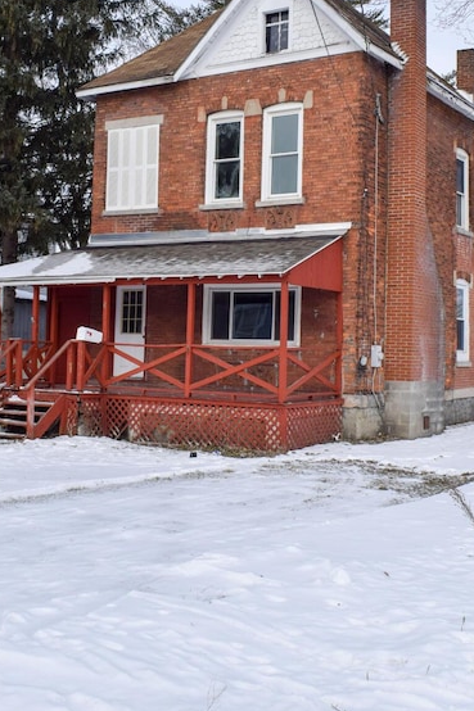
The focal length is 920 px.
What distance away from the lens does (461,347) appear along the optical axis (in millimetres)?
21578

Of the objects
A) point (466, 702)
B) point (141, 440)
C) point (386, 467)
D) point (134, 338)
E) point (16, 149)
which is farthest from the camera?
point (16, 149)

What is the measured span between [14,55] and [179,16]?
1140cm

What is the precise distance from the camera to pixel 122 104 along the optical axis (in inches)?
809

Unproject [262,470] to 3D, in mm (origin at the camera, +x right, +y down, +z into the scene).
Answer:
(370, 1653, 13459)

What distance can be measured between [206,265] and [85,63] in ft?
39.8

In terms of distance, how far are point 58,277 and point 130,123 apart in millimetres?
4515

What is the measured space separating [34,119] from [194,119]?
9053 millimetres

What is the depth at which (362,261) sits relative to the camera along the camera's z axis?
1746cm

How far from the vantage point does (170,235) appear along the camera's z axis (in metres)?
19.6

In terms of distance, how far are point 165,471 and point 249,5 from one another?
1057 centimetres

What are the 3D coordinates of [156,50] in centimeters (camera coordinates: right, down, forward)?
(-198, -746, 2213)

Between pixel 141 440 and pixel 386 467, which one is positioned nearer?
pixel 386 467

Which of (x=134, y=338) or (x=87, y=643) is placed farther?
(x=134, y=338)

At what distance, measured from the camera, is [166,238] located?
19.6 m

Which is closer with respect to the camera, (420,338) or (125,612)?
(125,612)

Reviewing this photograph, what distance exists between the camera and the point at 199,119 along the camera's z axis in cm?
1927

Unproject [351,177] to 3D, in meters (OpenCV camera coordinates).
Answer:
(2.16, -3.36, 17.29)

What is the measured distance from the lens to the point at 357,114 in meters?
17.2

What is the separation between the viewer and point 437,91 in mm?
19161

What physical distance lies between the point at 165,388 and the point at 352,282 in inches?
176

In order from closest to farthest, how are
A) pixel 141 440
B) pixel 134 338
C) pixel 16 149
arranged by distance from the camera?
pixel 141 440 → pixel 134 338 → pixel 16 149

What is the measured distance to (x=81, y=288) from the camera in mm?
20806
